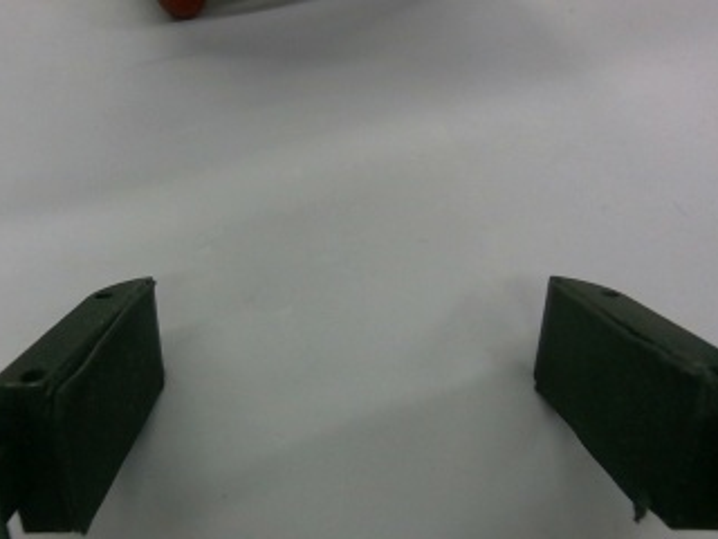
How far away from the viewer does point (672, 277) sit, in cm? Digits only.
12.4
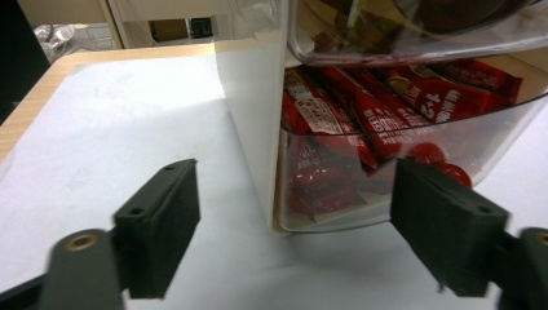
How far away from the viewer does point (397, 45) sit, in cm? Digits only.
7.9
